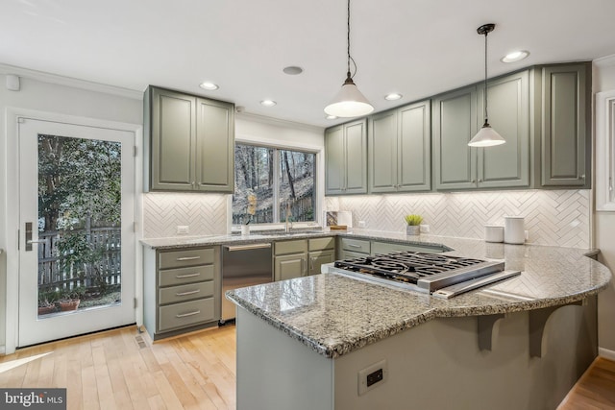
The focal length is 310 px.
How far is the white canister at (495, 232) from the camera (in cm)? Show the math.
Opposite edges: (484, 233), (504, 233)
Real size ≈ 18.5 cm
Apparent size = 504 − 484 = 20 px
Distance from the camera = focal length × real size ÷ apparent size = 310 × 18.5 ÷ 20 = 286.8 cm
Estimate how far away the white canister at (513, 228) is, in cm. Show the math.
Opposite edges: (515, 216), (515, 244)
Real size ≈ 25.4 cm
Apparent size = 244 − 216 = 28 px
Distance from the camera = focal length × real size ÷ apparent size = 310 × 25.4 ÷ 28 = 281.2 cm
